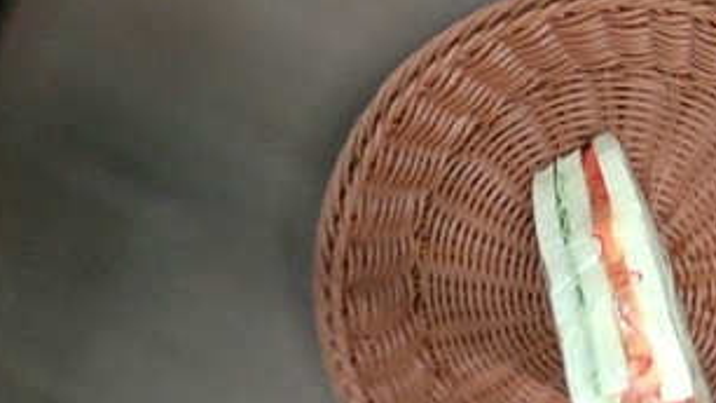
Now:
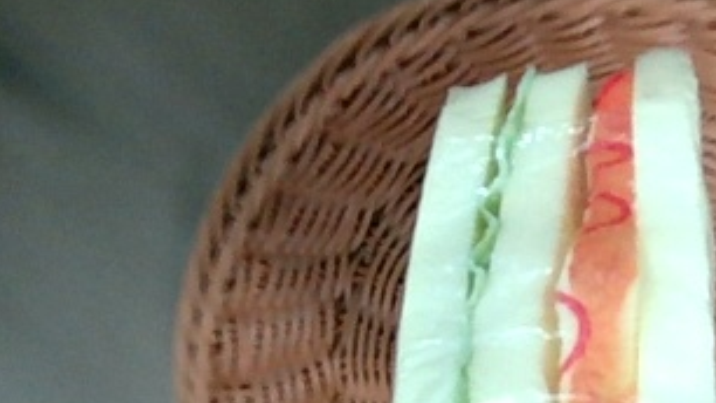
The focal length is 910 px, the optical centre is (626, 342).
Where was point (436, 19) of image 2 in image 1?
[446, 51]
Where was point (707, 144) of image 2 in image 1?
[637, 92]
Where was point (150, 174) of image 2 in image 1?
[259, 218]
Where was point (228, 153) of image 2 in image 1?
[311, 188]
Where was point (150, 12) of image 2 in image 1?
[238, 105]
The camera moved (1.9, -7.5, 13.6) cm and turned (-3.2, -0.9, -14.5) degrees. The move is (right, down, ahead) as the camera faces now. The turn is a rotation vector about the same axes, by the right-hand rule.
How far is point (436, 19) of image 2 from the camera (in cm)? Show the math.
Match in image 1: (446, 51)
Lens distortion: small
Without the rotation = (446, 51) rotated by (3.2, 0.9, 14.5) degrees = (543, -40)
Disparity in x = 543 - 436 = 107 px
Pixels from centre = 543 - 626 = -83 px
Depth = (focal length * move right - pixels from centre * move ahead) / disparity = (910 * 1.9 - (-83) * 13.6) / 107 = (1729 - (-1128.8)) / 107 = 2857.8 / 107 = 26.7 cm
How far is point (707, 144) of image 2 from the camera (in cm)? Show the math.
Match in image 1: (637, 92)
Lens distortion: small
Without the rotation = (637, 92) rotated by (3.2, 0.9, 14.5) degrees = (721, 50)
Disparity in y = 50 - 144 = -94 px
Pixels from centre = 50 - 342 = -292 px
Depth = (focal length * move down - pixels from centre * move ahead) / disparity = (910 * (-7.5) - (-292) * 13.6) / (-94) = (-6825 - (-3971.2)) / (-94) = -2853.8 / (-94) = 30.4 cm
